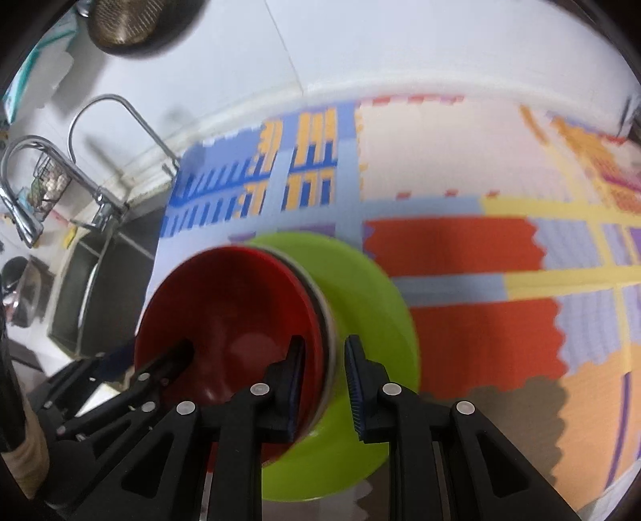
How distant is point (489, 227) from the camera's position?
182mm

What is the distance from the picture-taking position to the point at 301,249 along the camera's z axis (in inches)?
7.67

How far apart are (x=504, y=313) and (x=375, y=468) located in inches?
5.67

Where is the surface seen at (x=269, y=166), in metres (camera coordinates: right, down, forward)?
(-0.071, -0.141, 0.288)

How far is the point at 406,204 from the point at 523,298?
13.4 centimetres

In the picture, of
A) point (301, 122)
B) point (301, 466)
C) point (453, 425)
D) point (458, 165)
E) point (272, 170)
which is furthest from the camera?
point (301, 122)

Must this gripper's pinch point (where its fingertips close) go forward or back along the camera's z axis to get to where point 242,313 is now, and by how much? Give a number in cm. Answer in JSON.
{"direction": "forward", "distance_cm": 2.4}

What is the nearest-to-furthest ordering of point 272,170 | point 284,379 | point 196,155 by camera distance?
point 284,379
point 272,170
point 196,155

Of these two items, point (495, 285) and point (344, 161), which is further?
point (344, 161)

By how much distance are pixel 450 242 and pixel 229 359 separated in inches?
7.62

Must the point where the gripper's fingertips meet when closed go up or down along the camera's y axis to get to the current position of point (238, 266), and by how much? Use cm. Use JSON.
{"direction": "up", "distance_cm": 4.2}

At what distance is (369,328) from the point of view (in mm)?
157

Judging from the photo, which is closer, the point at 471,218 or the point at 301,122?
the point at 471,218

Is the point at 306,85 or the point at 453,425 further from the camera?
the point at 306,85

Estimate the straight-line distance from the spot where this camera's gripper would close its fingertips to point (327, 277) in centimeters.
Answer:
6.4

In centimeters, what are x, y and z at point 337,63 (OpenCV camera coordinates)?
(1.8, -29.9, 25.2)

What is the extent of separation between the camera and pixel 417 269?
0.611ft

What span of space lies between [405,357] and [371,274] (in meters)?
0.061

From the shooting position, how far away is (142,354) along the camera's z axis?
11.6cm

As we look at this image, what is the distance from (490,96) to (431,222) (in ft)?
0.919

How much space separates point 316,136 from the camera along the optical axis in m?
0.292

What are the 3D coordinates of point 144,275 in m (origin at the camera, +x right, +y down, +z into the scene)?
(-0.271, -0.001, 0.301)

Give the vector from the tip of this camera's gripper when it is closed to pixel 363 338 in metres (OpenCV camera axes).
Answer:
(0.024, 0.004, 0.028)

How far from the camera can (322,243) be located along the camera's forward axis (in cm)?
19.0

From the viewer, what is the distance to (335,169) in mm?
255

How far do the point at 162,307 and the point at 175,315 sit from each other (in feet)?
0.034

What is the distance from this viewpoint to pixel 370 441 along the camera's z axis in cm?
6.6
